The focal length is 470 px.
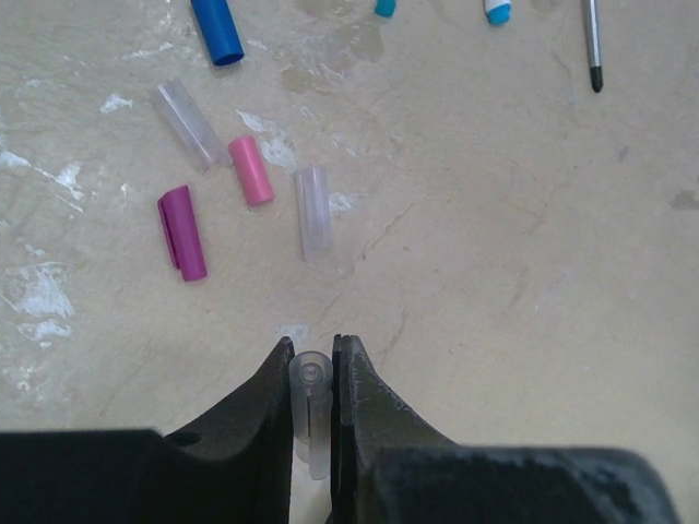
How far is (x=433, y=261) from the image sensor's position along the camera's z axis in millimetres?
256

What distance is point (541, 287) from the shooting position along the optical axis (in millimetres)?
279

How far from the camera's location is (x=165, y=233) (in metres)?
0.21

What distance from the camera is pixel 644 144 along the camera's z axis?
0.30 meters

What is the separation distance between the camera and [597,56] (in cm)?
27.4

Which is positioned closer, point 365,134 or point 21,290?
point 21,290

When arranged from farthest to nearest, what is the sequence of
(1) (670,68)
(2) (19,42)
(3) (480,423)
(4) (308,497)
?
(1) (670,68) → (3) (480,423) → (4) (308,497) → (2) (19,42)

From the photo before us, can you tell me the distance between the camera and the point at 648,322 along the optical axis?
12.12 inches

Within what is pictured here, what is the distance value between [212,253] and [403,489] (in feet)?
0.65

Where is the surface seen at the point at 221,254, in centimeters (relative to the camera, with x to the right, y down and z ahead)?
(-6.1, -0.3, 22.2)

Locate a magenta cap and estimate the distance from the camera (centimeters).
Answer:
(182,231), 20.6 centimeters

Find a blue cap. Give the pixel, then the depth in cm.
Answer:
(217, 26), 20.2 cm

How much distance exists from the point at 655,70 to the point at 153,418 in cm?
35.5

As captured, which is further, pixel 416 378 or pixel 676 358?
pixel 676 358

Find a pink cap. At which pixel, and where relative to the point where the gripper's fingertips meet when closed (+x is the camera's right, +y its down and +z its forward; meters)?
(251, 170), offset (-0.037, -0.067, 0.067)

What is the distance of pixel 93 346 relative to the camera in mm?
207

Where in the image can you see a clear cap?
(312, 385)

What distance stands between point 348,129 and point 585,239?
16.3cm

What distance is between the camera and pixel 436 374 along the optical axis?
26.2 centimetres

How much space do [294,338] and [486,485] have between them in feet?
0.68

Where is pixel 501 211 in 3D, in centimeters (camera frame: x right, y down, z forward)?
(8.7, -2.9, 26.7)
